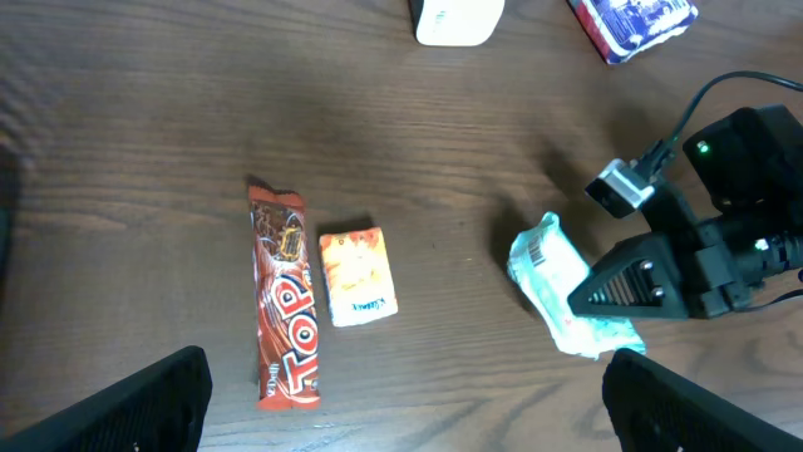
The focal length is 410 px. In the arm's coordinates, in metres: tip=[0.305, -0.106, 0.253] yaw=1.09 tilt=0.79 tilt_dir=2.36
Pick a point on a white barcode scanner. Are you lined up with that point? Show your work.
White barcode scanner: at (453, 23)
Spot straight below the gripper: (314, 355)
Offset right in the picture: about 0.116 m
Offset up in the picture: about 0.329 m
Picture right, in the arm's axes = (cos(yaw), sin(yaw)) = (cos(1.09), sin(1.09)) = (0.462, 0.887)
Picture up, in the arm's axes = (-sin(yaw), cos(yaw)) = (-0.887, 0.462)
Move = offset right * picture right + offset up * picture up = 0.116 * (0.462, 0.887) + 0.329 * (-0.887, 0.462) = (-0.238, 0.255) m
Goal = tip + move = (0.305, -0.106) + (-0.238, 0.255) = (0.067, 0.149) m
Distance to move = sqrt((-0.238)^2 + 0.255^2) = 0.349 m
Lined up (within 0.02 m)? 0.349 >= 0.02, so no
